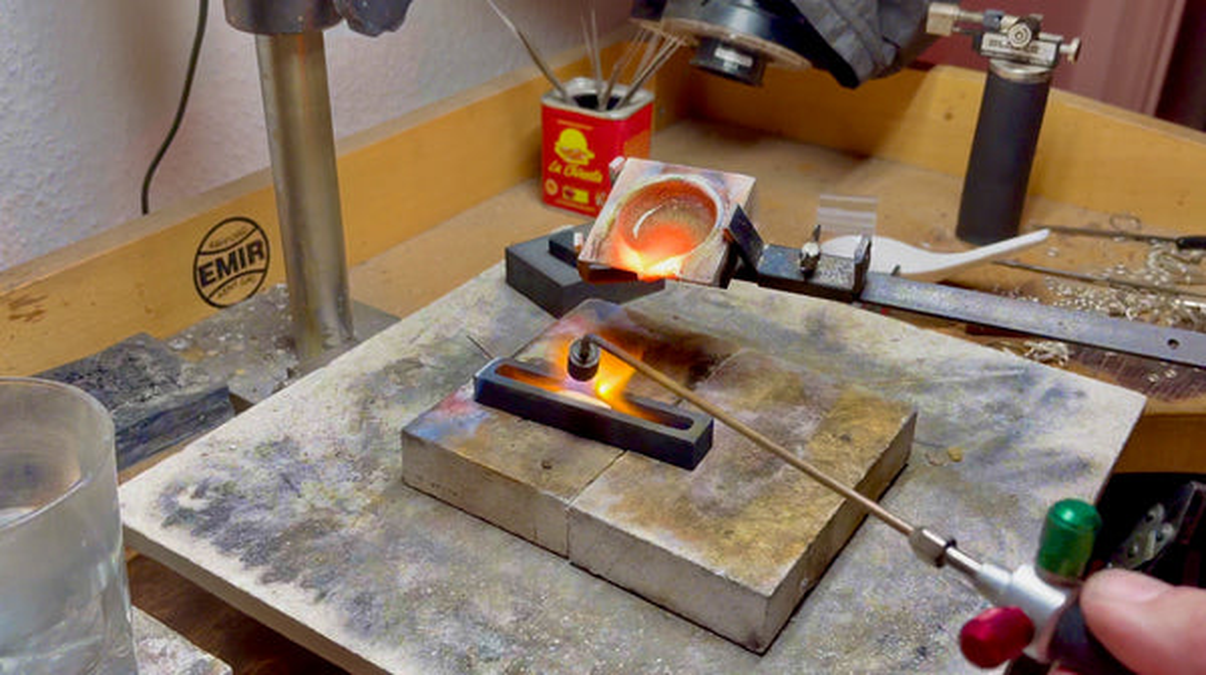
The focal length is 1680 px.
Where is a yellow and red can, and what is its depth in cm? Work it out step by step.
Position in the image: (589, 143)
Edge pixels: (551, 203), (622, 89)
Apparent size = √((622 - 551)² + (203 - 89)²) = 134 px
Real size ≈ 8.2 cm
Depth = focal length × real size / apparent size = 1680 × 8.2 / 134 = 102.8 cm
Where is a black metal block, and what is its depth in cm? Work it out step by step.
Position in the image: (597, 416)
Edge pixels: (473, 378), (710, 446)
Apparent size = √((710 - 473)² + (446 - 378)²) = 247 px
Real size ≈ 10.2 cm
Depth = focal length × real size / apparent size = 1680 × 10.2 / 247 = 69.4 cm
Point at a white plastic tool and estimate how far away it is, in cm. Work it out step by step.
Position in the image: (925, 258)
Edge pixels: (823, 252), (1046, 238)
Apparent size = √((1046 - 823)² + (252 - 238)²) = 223 px
Real size ≈ 12.6 cm
Depth = focal length × real size / apparent size = 1680 × 12.6 / 223 = 94.9 cm
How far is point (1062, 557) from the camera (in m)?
0.562
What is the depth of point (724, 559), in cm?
63.9
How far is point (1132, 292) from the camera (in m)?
0.942
